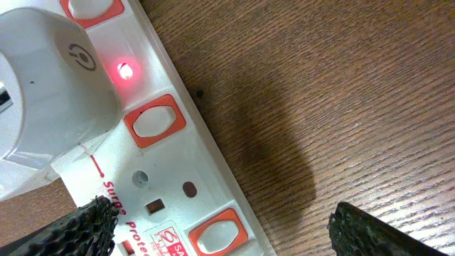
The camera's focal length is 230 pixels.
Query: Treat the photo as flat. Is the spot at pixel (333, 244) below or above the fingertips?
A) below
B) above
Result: A)
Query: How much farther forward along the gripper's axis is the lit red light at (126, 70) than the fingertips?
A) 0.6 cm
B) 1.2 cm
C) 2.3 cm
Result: C)
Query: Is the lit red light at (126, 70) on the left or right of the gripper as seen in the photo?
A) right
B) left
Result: B)
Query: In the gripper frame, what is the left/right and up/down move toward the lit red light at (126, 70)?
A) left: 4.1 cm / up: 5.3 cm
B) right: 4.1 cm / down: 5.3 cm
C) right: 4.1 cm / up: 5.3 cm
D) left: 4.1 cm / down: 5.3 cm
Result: A)
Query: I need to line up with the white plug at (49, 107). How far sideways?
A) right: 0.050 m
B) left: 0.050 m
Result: B)
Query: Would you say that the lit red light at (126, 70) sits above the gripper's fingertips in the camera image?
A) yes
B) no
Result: A)
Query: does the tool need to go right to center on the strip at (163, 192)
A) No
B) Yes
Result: A)
